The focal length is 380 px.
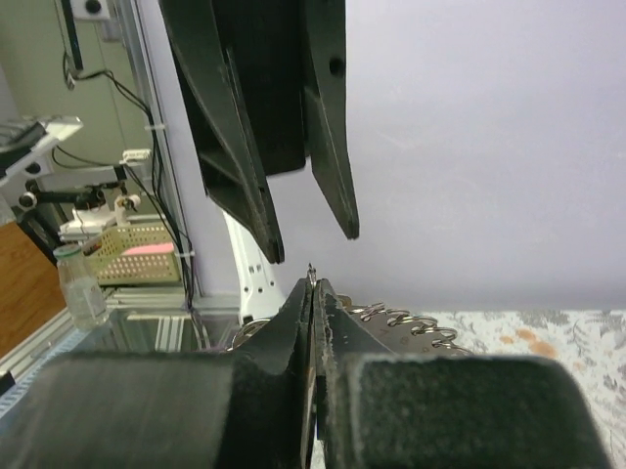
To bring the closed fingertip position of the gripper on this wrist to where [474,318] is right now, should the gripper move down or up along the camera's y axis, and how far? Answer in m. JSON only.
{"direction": "down", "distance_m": 0.128}

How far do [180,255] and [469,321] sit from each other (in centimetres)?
58.6

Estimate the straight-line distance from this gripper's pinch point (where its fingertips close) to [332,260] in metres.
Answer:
0.647

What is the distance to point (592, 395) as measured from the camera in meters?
0.523

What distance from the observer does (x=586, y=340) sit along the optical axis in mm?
624

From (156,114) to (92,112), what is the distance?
190.8 cm

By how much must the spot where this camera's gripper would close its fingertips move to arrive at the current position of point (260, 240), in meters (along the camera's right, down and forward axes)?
(-0.023, -0.018, 0.017)

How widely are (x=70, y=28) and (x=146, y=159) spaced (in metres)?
0.255

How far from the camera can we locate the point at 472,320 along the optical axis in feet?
2.288

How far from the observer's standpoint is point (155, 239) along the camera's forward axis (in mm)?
1121

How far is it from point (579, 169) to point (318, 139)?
0.678 m

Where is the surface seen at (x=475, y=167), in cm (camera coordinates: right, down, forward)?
(28.9, -13.0, 69.2)

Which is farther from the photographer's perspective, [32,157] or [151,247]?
[151,247]

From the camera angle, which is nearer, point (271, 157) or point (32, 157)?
point (271, 157)

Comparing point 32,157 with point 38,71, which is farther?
point 38,71

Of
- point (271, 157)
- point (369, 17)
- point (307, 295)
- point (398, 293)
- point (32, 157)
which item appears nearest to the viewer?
point (307, 295)

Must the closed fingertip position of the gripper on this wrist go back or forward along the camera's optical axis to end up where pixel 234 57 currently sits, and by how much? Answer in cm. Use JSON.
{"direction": "forward", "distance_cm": 3.4}

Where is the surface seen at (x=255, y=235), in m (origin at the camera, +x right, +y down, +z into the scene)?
(-0.027, -0.001, 0.172)

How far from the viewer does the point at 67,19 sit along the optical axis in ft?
1.650

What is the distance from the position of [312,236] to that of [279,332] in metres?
0.689

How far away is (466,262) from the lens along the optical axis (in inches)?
30.02

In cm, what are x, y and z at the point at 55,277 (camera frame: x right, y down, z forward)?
(-147.7, 22.1, 214.1)

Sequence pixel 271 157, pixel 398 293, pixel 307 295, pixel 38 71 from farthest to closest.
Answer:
pixel 38 71 → pixel 398 293 → pixel 271 157 → pixel 307 295

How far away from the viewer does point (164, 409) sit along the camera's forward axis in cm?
3.1

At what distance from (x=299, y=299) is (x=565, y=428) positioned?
0.092 meters

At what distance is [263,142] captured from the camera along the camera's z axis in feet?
0.697

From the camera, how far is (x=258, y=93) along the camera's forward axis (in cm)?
19.7
